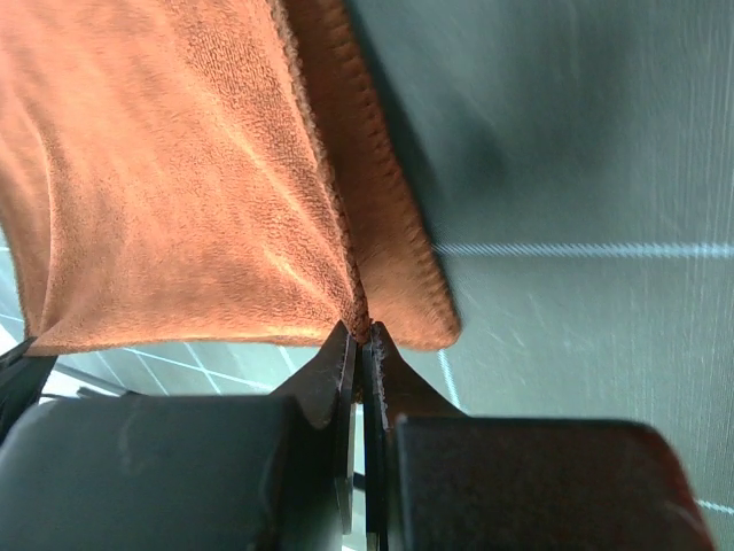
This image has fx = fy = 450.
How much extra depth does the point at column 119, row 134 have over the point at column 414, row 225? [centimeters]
Approximately 5.2cm
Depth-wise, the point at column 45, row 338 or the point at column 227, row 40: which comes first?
The point at column 227, row 40
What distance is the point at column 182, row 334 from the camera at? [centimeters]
Approximately 22.9cm
